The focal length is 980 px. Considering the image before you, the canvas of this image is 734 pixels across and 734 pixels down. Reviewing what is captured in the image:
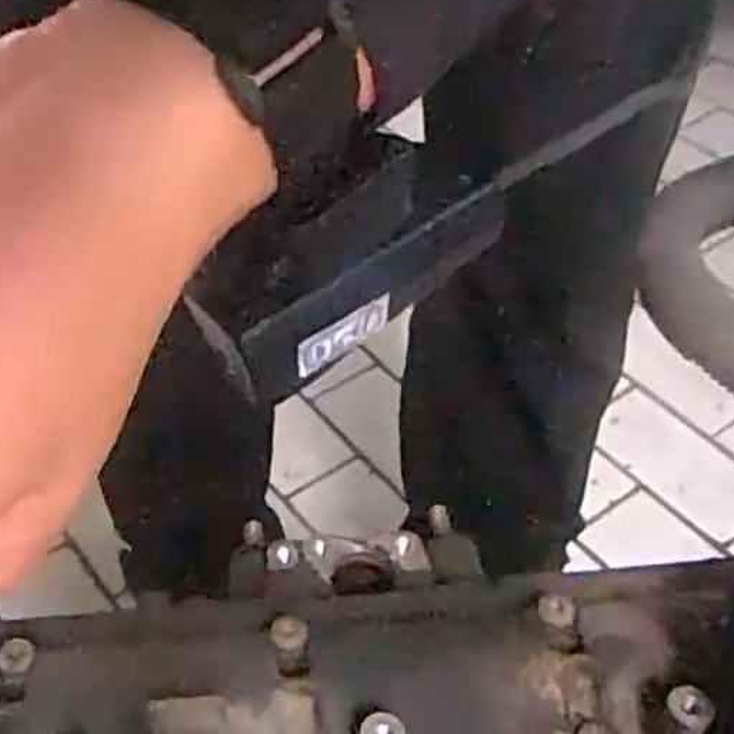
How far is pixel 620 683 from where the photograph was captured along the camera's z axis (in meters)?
0.31

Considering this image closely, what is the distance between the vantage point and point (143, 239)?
0.590ft

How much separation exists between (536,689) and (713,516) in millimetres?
779

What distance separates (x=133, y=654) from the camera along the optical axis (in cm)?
30.3

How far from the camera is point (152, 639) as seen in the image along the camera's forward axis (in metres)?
0.31

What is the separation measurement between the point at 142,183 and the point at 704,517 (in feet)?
3.11

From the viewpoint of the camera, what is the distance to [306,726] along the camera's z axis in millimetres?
293

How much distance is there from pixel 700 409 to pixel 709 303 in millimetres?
841

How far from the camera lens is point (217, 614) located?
325 mm

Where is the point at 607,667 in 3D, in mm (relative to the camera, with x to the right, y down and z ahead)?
(76, 96, 312)

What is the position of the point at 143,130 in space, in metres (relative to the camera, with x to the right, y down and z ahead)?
(-0.040, -0.042, 0.174)

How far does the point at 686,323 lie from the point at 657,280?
0.067ft

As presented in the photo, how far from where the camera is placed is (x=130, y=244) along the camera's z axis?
17.9 cm

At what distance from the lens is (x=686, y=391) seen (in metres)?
1.18

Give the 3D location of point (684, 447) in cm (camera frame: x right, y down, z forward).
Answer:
(33.4, 8.8, 107.9)

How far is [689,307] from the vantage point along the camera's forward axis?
357mm
